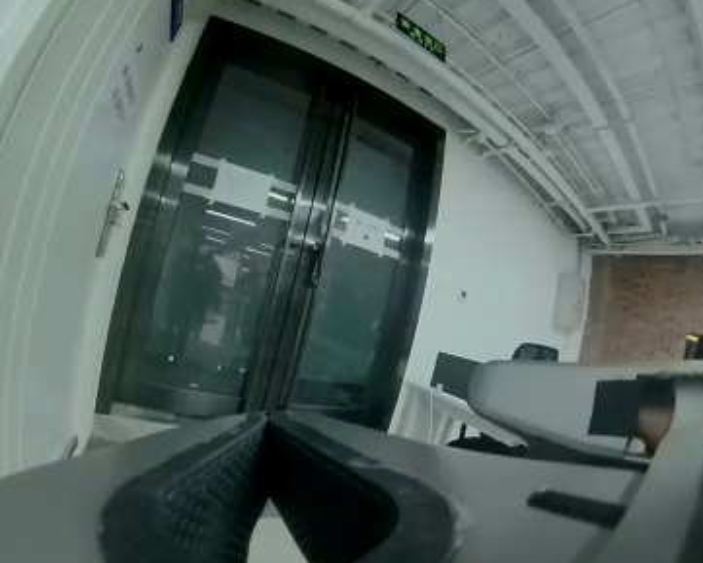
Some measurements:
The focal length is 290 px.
The offset in depth of the spot at pixel (507, 76) relative to the spot at pixel (259, 10) is 1.2 ft.
By my estimate, the spot at pixel (485, 392) is 0.4 ft from the camera.
By my estimate, the spot at pixel (30, 271) is 1.2 ft from the camera.
The estimated depth of the spot at pixel (355, 293) from the camera is 6.5 ft.
Measured from the camera, the spot at pixel (123, 189) is 2.8 ft away.
